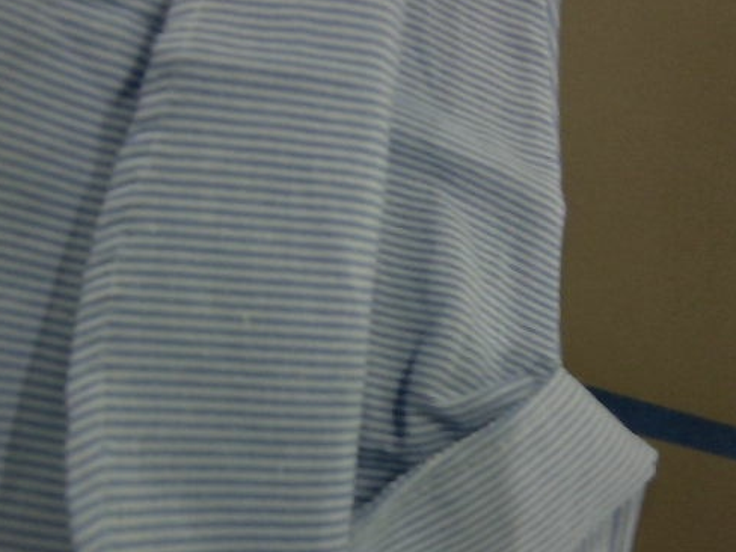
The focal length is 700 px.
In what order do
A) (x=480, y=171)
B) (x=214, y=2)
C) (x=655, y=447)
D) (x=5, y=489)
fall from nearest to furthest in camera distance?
(x=5, y=489) < (x=214, y=2) < (x=480, y=171) < (x=655, y=447)

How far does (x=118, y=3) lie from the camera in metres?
0.14

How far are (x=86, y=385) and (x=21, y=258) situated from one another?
0.03m

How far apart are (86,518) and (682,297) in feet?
0.56

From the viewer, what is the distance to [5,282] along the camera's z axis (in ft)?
0.44

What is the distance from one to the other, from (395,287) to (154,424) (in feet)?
0.21

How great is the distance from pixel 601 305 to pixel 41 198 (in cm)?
14.5

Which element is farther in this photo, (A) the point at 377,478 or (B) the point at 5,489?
(A) the point at 377,478

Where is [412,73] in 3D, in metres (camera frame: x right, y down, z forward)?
(0.011, -0.050, 0.174)

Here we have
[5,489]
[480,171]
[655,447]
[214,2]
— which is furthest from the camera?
[655,447]

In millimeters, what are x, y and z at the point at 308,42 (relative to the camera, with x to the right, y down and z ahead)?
(-13, -52, 154)

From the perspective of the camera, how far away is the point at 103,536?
127 mm

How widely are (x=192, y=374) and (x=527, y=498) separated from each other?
0.298 feet

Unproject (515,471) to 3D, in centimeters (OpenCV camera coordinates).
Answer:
(3.6, 4.8, 17.4)

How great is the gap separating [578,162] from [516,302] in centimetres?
4.6

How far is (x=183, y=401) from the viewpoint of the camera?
0.446 ft

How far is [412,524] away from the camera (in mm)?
160

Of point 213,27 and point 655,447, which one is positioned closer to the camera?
point 213,27

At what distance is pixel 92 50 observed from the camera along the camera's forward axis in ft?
0.47

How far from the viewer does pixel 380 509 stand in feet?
0.52

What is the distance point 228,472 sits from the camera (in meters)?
0.14

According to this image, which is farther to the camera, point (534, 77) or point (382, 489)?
point (534, 77)

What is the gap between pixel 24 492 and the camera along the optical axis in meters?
0.13
